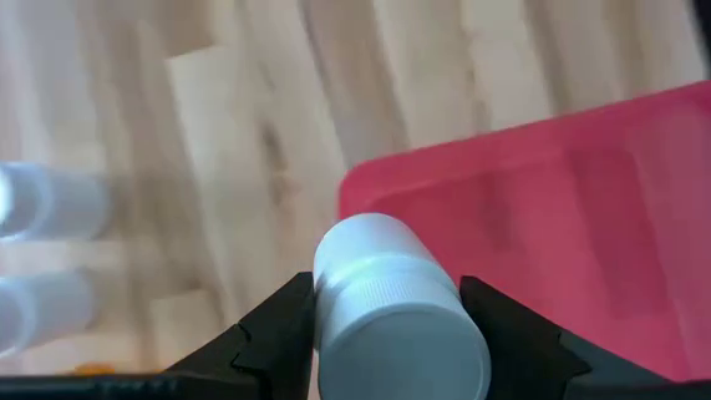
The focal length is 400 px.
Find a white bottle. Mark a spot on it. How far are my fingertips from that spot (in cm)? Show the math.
Where the fingertips would meet: at (394, 298), depth ≈ 11.0 cm
White bottle: at (18, 312), depth ≈ 19.2 cm
Forward = object depth − fingertip depth = 19.2 − 11.0 = 8.2 cm
Right of the fingertips ≈ -17.3 cm
Down from the fingertips ≈ 2.1 cm
Total distance = √(forward² + right² + down²) = √(8.2² + (-17.3)² + 2.1²) = 19.3 cm
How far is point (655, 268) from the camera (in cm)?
23.7
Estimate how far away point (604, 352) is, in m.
0.067
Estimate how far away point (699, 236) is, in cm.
23.7
